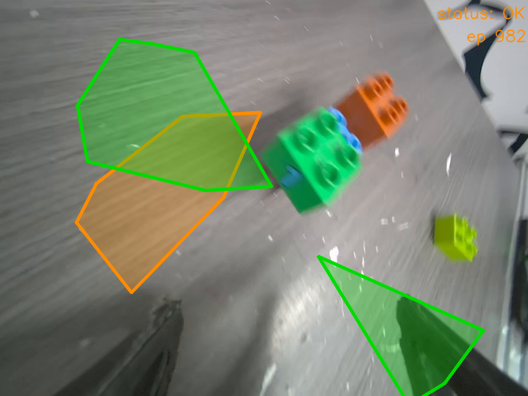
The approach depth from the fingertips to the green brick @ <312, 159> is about 2.1cm.
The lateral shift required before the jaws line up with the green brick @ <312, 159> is 1.0cm right.
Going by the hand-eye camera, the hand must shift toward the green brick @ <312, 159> up.
